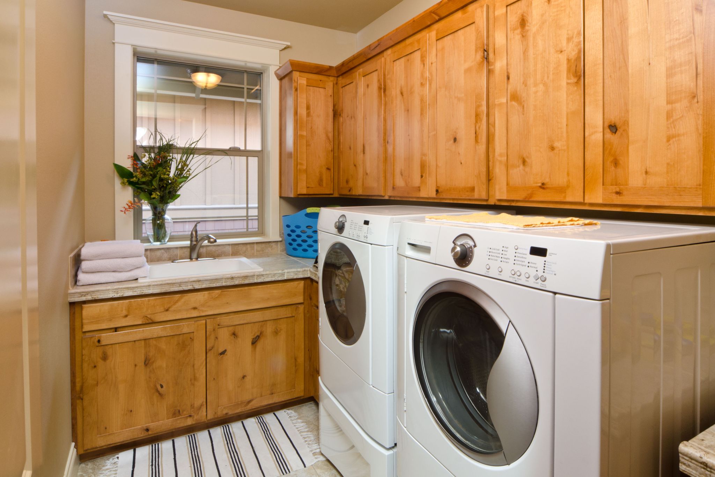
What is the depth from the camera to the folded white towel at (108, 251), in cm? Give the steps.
Edge pixels: (80, 251), (144, 247)
Actual span across the view ~ 33.0 cm
Apparent span = sqrt((144 - 80)**2 + (251 - 247)**2) = 64 px
Focal length ~ 420 px
Depth = focal length * actual span / apparent span = 420 * 33.0 / 64 = 216.6 cm
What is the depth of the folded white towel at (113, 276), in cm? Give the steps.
Edge pixels: (77, 277), (148, 272)
Actual span across the view ~ 36.2 cm
Apparent span = sqrt((148 - 77)**2 + (277 - 272)**2) = 71 px
Depth = focal length * actual span / apparent span = 420 * 36.2 / 71 = 214.1 cm
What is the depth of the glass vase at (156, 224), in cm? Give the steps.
Edge pixels: (158, 204), (158, 244)
Actual span across the view ~ 26.4 cm
Apparent span = 244 - 204 = 40 px
Depth = focal length * actual span / apparent span = 420 * 26.4 / 40 = 277.2 cm
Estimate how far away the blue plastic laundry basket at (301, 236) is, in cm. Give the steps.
Edge pixels: (309, 207), (309, 258)
Actual span across the view ~ 35.4 cm
Apparent span = 258 - 207 = 51 px
Depth = focal length * actual span / apparent span = 420 * 35.4 / 51 = 291.5 cm
